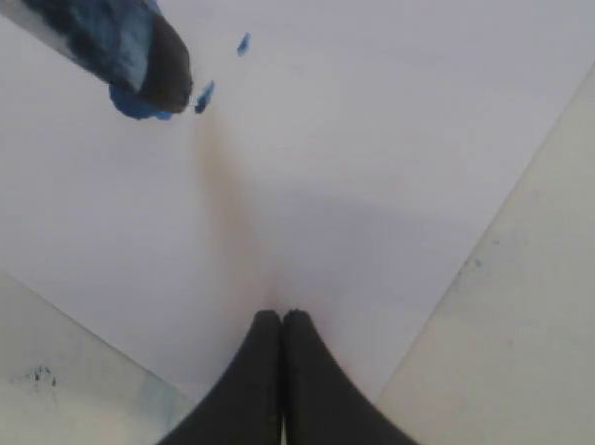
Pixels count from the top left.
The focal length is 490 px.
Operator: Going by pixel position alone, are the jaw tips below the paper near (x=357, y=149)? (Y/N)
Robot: Y
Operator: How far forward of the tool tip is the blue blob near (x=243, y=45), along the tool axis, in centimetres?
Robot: about 4.5 cm
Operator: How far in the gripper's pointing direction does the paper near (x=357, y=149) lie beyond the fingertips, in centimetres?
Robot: about 3.3 cm
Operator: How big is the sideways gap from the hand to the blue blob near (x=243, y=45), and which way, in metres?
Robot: 0.010 m to the left
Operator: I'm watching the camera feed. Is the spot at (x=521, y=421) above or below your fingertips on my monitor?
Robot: below
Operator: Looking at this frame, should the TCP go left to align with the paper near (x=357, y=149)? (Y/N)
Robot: N
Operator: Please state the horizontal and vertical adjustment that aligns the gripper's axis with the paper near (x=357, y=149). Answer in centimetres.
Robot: 2.1 cm to the right, then 4.1 cm up
